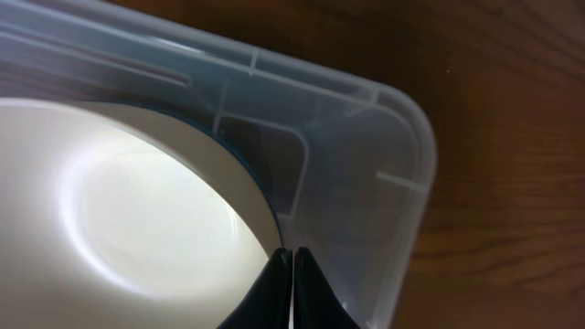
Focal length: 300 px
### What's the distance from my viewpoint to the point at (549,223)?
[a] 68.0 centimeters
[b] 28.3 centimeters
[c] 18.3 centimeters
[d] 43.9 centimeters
[b] 28.3 centimeters

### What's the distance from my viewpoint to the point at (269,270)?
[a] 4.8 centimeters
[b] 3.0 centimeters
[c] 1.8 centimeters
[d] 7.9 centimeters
[d] 7.9 centimeters

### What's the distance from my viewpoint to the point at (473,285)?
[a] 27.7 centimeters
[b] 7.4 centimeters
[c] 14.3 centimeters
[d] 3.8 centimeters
[a] 27.7 centimeters

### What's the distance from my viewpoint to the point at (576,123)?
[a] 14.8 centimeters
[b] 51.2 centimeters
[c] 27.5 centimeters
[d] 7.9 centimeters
[c] 27.5 centimeters

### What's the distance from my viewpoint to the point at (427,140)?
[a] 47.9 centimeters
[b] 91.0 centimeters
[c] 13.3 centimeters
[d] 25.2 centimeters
[d] 25.2 centimeters

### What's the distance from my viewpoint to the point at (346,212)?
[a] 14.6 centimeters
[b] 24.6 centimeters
[b] 24.6 centimeters

